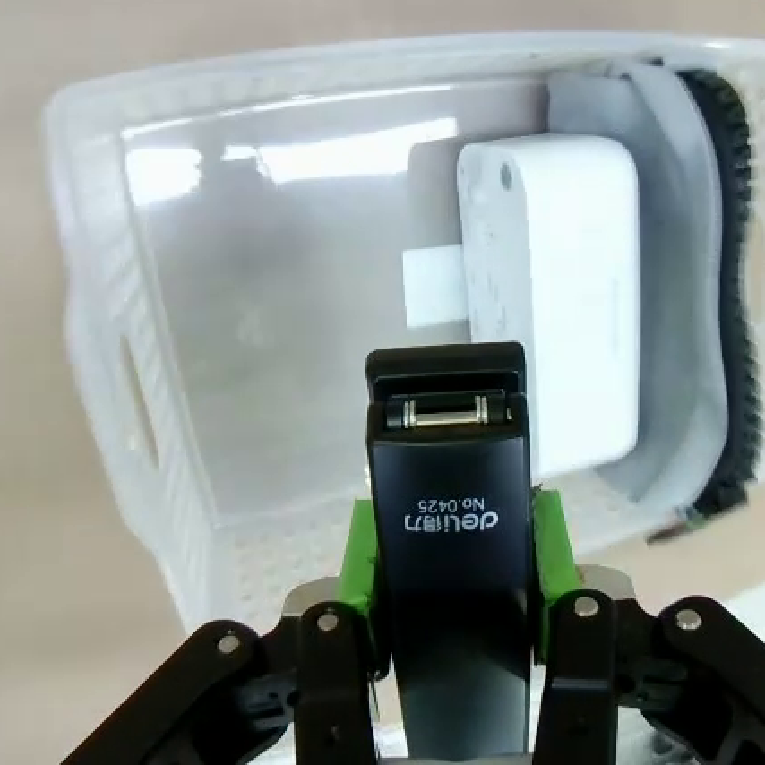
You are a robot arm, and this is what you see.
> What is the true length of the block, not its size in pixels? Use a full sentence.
The object referred to as the block is roughly 13.2 cm long.
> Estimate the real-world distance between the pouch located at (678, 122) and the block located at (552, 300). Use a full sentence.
distance from the pouch to the block is roughly 8.0 cm
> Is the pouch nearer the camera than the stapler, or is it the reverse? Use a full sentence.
Comparing how far the pouch and the stapler are from the camera, the nearer is the stapler.
